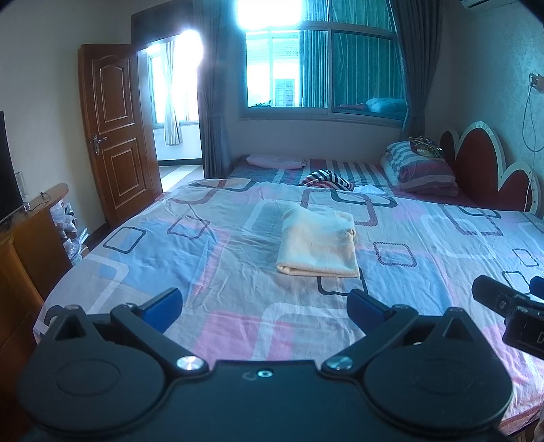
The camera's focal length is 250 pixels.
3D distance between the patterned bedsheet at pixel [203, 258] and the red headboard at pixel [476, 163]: 1.98 m
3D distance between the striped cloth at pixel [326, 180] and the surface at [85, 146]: 2.16 m
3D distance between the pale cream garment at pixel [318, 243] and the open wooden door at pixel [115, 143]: 2.40 m
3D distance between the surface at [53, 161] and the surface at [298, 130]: 2.26 m
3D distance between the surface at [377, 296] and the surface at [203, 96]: 2.27 m
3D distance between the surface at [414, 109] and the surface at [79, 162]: 3.15 m
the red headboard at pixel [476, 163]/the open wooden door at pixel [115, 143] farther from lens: The open wooden door
